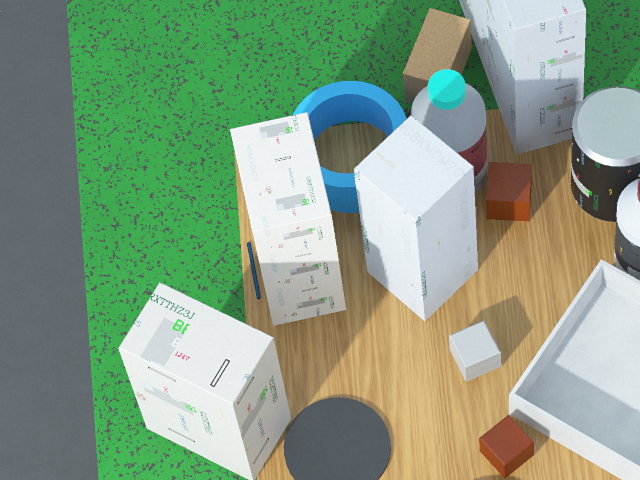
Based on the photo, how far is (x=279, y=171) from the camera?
2057 millimetres

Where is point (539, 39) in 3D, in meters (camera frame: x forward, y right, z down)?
(2.084, 0.174, -0.159)

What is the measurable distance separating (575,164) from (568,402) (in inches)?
7.70

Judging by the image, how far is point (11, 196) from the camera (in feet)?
10.37

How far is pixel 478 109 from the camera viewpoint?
2.14 m

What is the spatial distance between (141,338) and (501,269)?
0.35 metres

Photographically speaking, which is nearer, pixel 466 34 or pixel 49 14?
pixel 466 34

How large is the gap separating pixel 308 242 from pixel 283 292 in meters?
0.08

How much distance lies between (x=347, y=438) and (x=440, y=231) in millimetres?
195

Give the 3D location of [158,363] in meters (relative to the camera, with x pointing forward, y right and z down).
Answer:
(2.006, -0.123, 0.094)

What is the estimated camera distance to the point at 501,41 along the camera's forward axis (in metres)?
2.14

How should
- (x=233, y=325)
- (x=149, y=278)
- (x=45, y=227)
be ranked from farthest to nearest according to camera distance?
(x=45, y=227), (x=149, y=278), (x=233, y=325)

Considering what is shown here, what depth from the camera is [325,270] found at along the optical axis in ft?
6.96

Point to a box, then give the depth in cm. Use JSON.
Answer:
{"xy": [206, 381], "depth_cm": 199.6}

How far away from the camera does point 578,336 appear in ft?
7.11

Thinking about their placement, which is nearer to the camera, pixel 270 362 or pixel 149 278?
pixel 270 362

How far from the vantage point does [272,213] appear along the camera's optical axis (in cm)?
204.1

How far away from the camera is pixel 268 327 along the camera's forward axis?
2.19m
